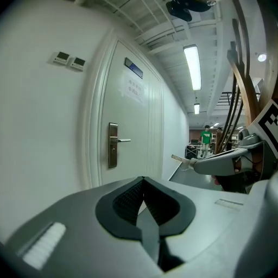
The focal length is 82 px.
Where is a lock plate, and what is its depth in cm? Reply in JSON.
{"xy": [112, 145], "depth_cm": 55.7}
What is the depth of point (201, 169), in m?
0.12
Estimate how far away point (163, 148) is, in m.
1.33
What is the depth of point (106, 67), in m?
0.45
